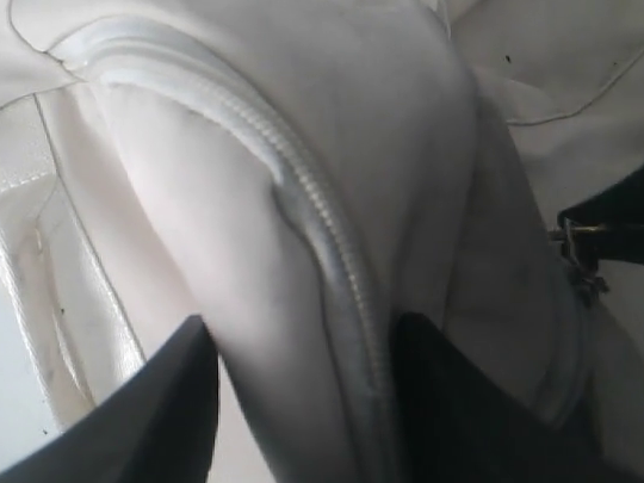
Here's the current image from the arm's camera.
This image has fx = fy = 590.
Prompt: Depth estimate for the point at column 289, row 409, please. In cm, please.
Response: 10.2

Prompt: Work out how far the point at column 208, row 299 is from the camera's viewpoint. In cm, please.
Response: 10.9

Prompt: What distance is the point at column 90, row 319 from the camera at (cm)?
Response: 23.5

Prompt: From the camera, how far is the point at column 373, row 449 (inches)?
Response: 4.0

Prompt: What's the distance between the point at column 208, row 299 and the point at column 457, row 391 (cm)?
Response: 4.7

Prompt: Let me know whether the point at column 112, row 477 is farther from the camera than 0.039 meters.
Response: Yep

